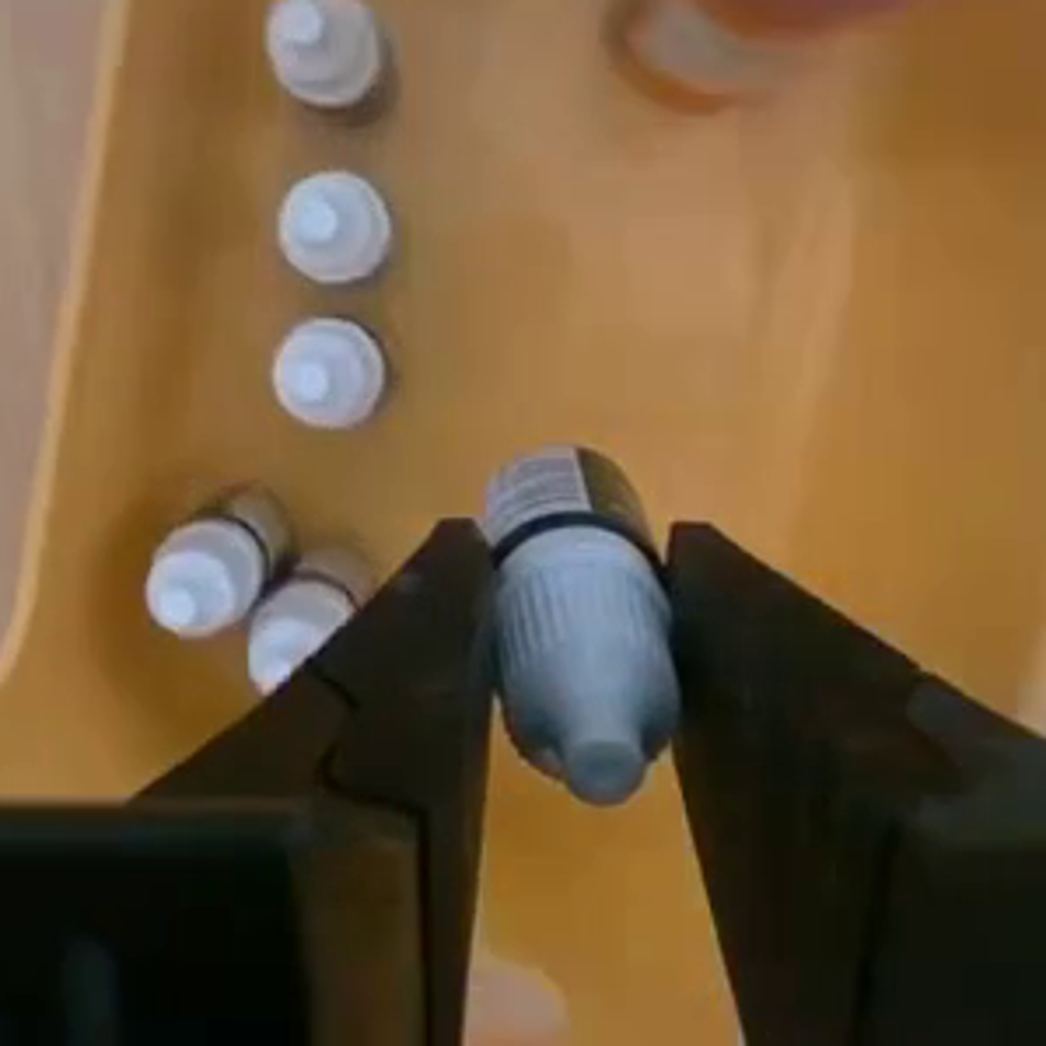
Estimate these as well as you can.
Question: The small white-capped bottle @ 222,557 stays where it is. Does the white-capped dropper bottle @ 578,603 need to be moved left or right to reach it?
Answer: Left.

Question: If the gripper picked up the small white-capped bottle @ 222,557, would it bring it closer to the camera or farther from the camera to place it at the white-capped dropper bottle @ 578,603?
Answer: Closer.

Question: Is the small white-capped bottle @ 222,557 too wide for fingers limited to a 2.9 cm opening? (yes/no)
Answer: No.

